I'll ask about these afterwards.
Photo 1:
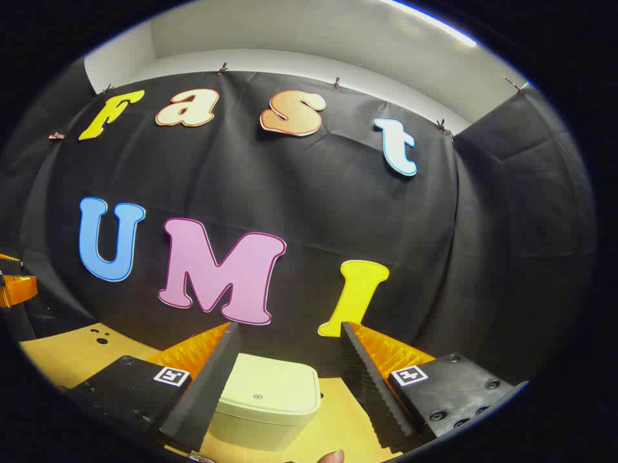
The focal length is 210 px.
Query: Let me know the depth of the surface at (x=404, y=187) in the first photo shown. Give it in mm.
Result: 610 mm
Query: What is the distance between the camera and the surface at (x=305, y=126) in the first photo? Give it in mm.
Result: 553 mm
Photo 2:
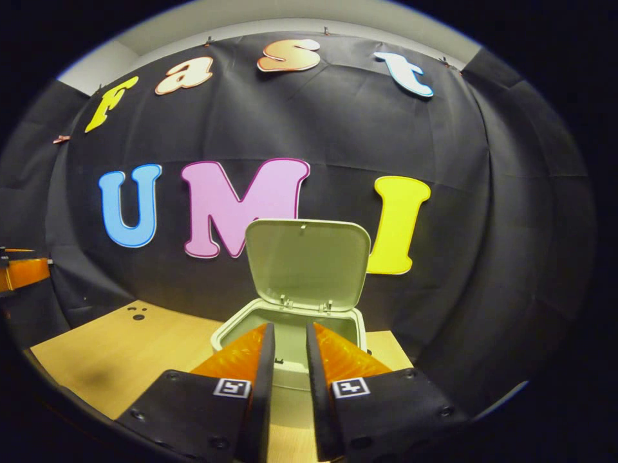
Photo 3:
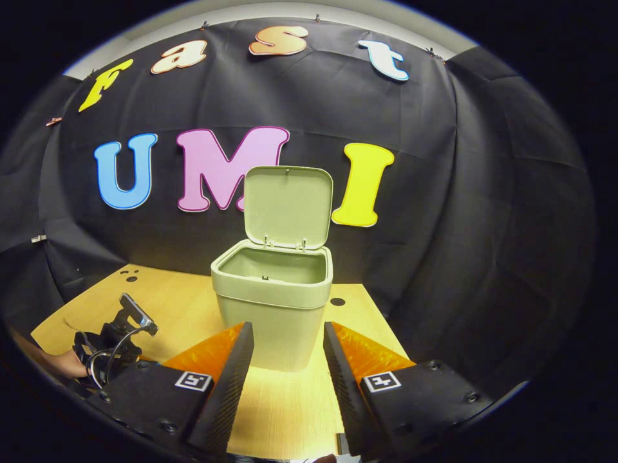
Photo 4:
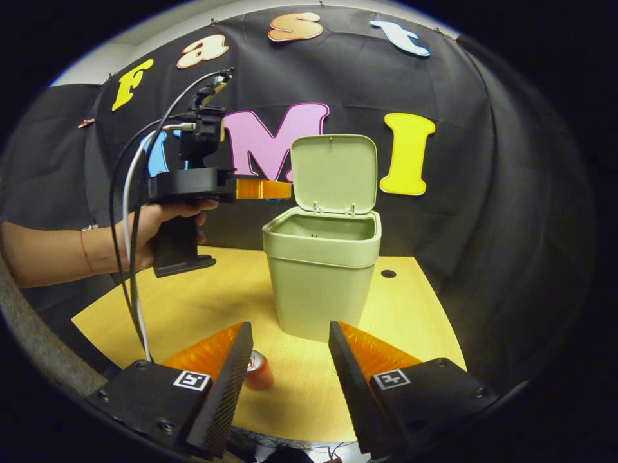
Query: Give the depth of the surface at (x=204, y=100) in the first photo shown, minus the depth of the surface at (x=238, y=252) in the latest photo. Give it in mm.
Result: -333 mm
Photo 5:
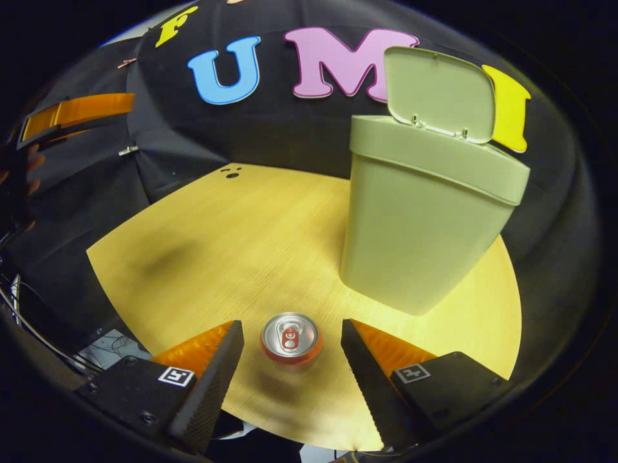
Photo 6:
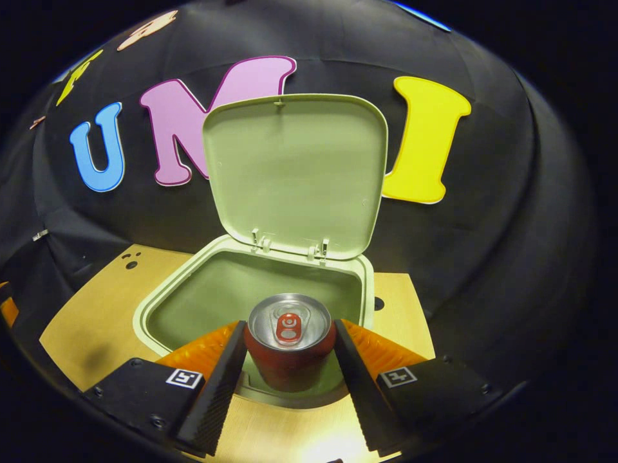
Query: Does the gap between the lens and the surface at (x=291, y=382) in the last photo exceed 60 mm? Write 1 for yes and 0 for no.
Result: 1
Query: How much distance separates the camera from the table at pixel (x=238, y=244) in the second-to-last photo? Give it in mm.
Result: 419 mm
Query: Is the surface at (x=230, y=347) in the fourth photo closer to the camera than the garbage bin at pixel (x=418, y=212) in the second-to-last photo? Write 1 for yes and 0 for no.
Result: 1
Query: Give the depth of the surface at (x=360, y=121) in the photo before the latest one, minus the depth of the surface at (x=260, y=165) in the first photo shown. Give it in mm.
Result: -350 mm
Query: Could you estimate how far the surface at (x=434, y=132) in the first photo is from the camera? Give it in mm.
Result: 702 mm
